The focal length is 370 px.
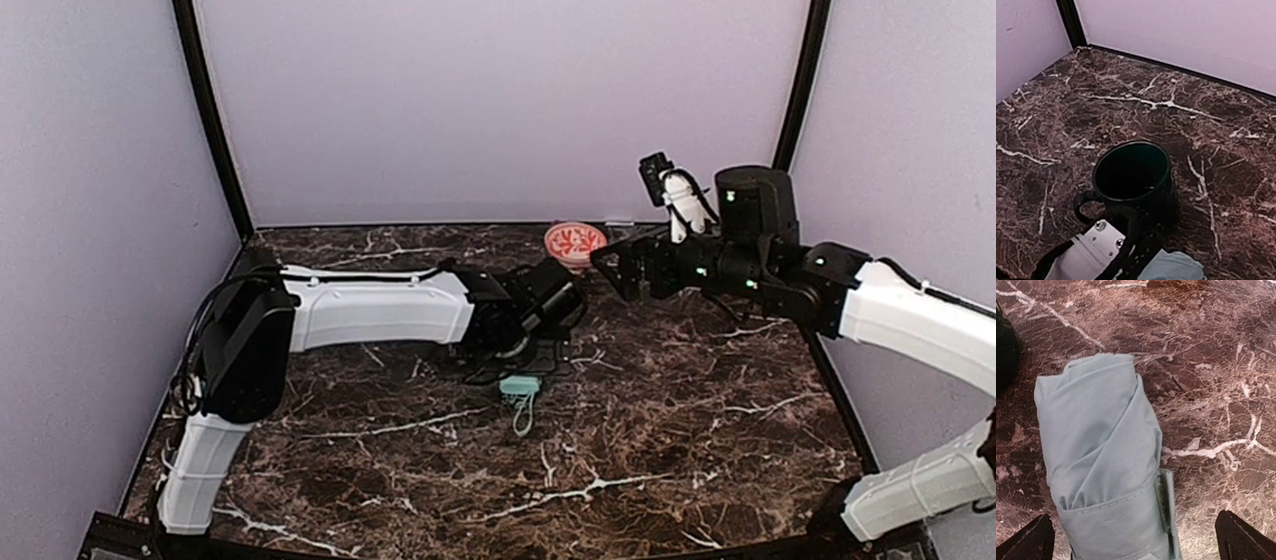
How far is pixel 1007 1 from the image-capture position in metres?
0.77

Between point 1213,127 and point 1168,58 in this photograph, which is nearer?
point 1213,127

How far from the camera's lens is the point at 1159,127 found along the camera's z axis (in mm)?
580

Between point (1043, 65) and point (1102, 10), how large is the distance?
0.21 m

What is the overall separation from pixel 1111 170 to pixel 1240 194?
0.16m

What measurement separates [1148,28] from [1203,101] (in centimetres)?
21.9

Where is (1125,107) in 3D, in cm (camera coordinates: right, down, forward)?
(-1.8, -5.5, 64.3)

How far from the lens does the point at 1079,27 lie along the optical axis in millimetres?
898

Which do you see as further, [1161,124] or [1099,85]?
[1099,85]

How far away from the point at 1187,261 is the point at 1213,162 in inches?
7.84

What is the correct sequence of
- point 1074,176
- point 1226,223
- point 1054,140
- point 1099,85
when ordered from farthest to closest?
point 1099,85 → point 1054,140 → point 1074,176 → point 1226,223

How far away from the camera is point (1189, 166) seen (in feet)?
1.66

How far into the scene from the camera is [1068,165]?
567 millimetres

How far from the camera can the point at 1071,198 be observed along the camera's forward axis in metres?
0.52

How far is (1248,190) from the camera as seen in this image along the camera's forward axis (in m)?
0.45

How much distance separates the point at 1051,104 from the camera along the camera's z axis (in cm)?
71.2

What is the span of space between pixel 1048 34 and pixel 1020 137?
0.33m

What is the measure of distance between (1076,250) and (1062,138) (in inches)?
15.73

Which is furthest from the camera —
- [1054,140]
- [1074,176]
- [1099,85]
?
[1099,85]

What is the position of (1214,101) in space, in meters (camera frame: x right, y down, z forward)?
(0.127, -0.064, 0.597)

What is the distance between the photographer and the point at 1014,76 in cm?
84.0

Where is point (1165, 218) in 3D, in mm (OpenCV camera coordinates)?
(33, 90, 418)

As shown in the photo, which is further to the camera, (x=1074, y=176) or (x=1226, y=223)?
(x=1074, y=176)
